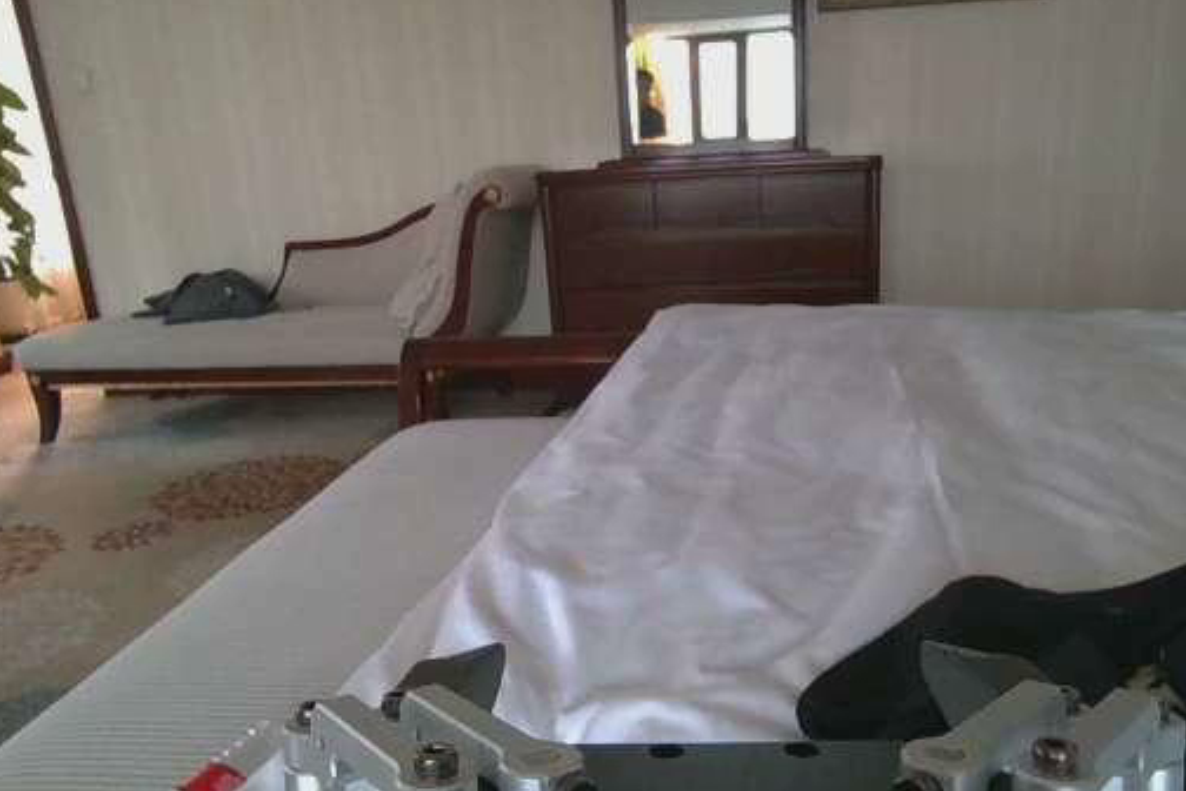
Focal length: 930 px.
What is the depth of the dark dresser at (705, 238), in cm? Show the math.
Actual size ≈ 112.2 cm
Edge pixels: (547, 251), (877, 225)
Apparent size = √((877 − 547)² + (251 − 225)²) = 331 px
Depth = focal length × actual size / apparent size = 930 × 112.2 / 331 = 315.2 cm
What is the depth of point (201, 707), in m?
0.87
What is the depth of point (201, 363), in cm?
319.1
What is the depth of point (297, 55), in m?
3.54
